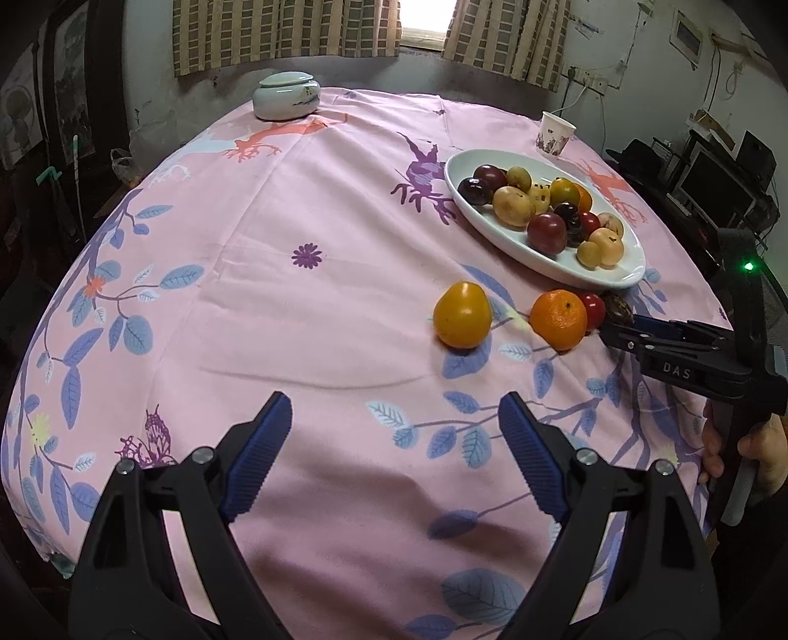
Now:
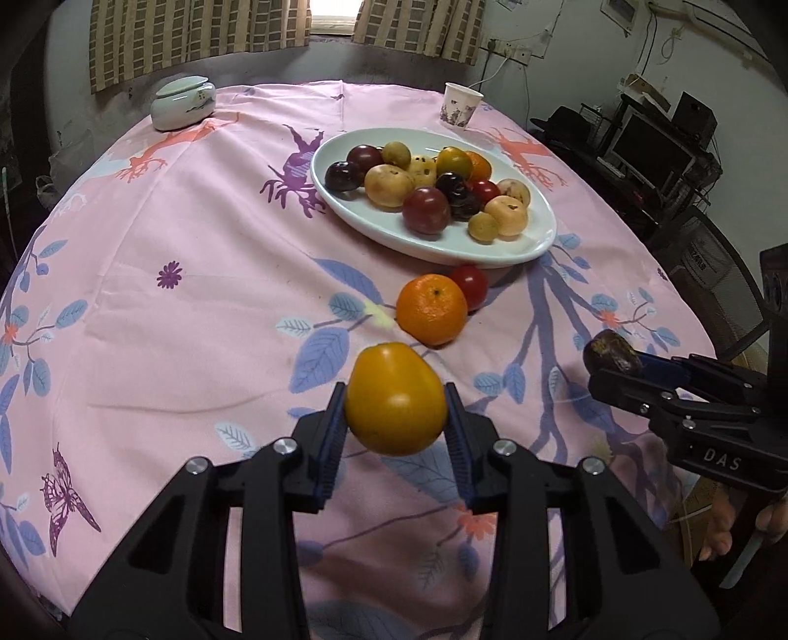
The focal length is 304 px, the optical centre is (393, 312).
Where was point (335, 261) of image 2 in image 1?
[473, 267]
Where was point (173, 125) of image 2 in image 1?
[277, 116]
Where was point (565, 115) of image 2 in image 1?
[638, 149]
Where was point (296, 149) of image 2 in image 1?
[414, 157]
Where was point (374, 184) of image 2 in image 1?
[503, 203]
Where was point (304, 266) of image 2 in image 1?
[450, 267]
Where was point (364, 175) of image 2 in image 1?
[493, 193]
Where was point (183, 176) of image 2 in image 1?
[304, 165]
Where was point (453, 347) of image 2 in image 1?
[571, 354]
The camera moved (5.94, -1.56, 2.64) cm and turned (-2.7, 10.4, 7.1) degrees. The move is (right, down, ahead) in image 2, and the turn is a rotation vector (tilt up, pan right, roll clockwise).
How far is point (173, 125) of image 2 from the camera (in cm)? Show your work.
In image 1: (277, 116)
Lens distortion: too large to triangulate
Depth ≈ 35.6 cm
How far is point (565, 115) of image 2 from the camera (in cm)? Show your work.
In image 1: (638, 149)
Lens distortion: too large to triangulate
Depth ≈ 95.5 cm
